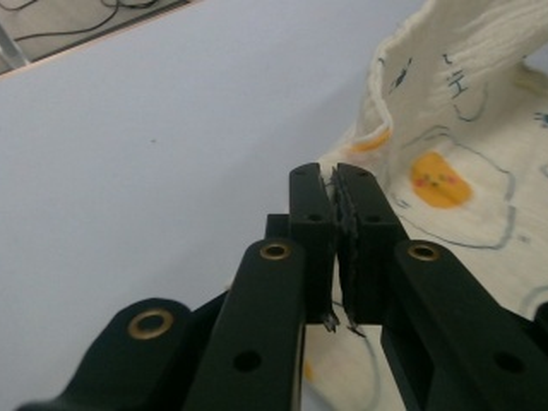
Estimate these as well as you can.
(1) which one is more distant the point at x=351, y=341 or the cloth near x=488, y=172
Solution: Between the cloth near x=488, y=172 and the point at x=351, y=341, the one that lies farther from the camera is the cloth near x=488, y=172.
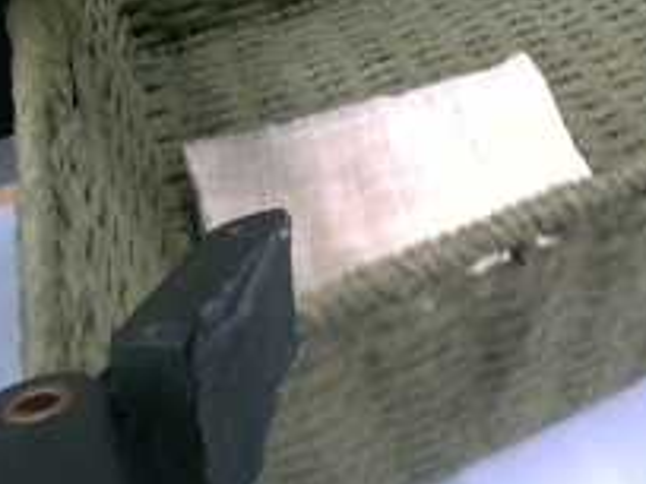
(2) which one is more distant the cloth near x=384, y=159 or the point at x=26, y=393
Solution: Between the point at x=26, y=393 and the cloth near x=384, y=159, the one that lies farther from the camera is the cloth near x=384, y=159.
